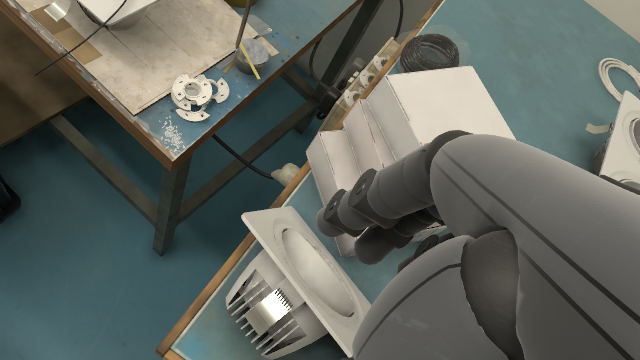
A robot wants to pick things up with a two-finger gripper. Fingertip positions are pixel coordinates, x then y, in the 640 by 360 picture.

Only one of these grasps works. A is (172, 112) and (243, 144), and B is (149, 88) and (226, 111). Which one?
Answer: B

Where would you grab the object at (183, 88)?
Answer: [[157, 77], [224, 108]]

